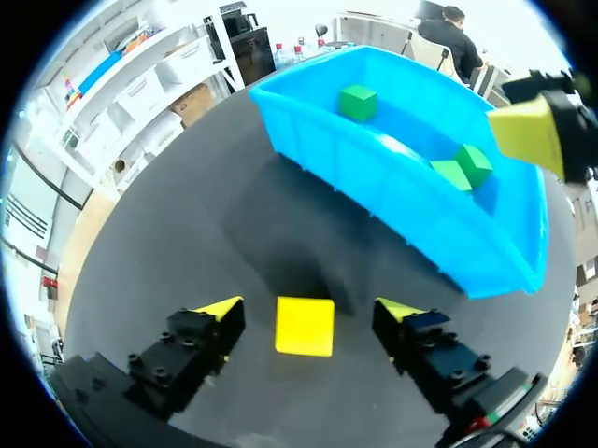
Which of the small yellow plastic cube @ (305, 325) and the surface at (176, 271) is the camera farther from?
The surface at (176, 271).
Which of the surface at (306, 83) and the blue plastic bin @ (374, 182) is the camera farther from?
The surface at (306, 83).
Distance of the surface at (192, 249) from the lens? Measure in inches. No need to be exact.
About 6 inches.
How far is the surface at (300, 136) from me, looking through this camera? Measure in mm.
About 127 millimeters.
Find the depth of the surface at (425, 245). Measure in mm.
About 116 millimeters.
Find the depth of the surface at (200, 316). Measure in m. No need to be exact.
About 0.07 meters.
